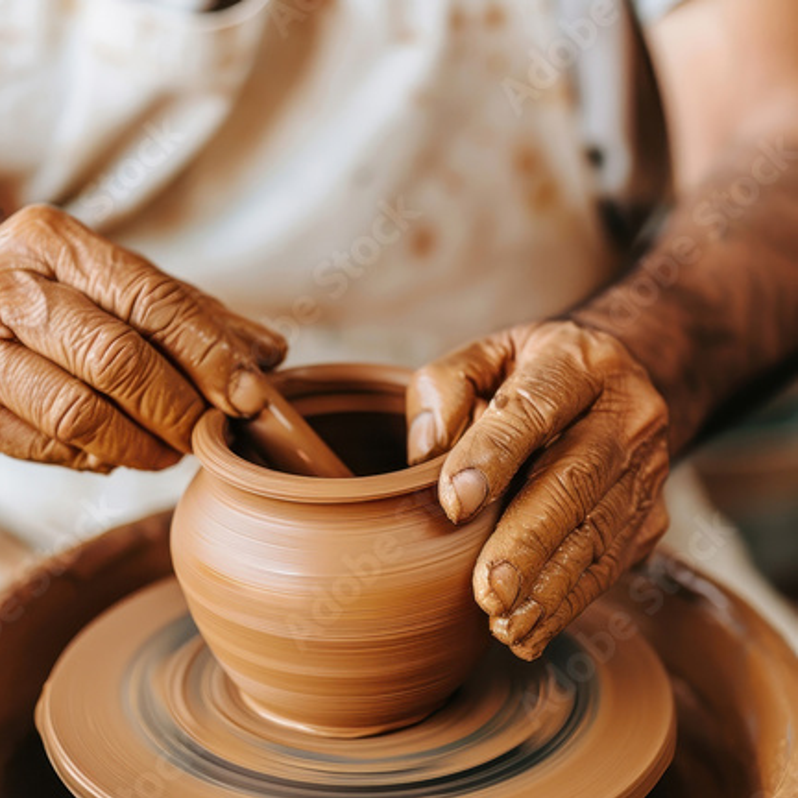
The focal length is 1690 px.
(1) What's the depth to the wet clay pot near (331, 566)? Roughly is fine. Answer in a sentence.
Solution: Along the camera's viewing axis, the wet clay pot near (331, 566) is 600mm out.
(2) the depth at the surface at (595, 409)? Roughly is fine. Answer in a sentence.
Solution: The surface at (595, 409) appears at a camera distance of 657mm.
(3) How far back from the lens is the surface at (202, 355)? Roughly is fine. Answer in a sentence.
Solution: From the viewpoint of this photo, the surface at (202, 355) is 647mm away.
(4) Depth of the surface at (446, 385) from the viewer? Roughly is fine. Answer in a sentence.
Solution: The picture puts the surface at (446, 385) at a depth of 653mm.
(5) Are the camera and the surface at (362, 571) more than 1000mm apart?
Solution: no
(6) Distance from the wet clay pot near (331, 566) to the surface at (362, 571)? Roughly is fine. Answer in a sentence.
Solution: The estimated distance from the wet clay pot near (331, 566) to the surface at (362, 571) is 11mm.
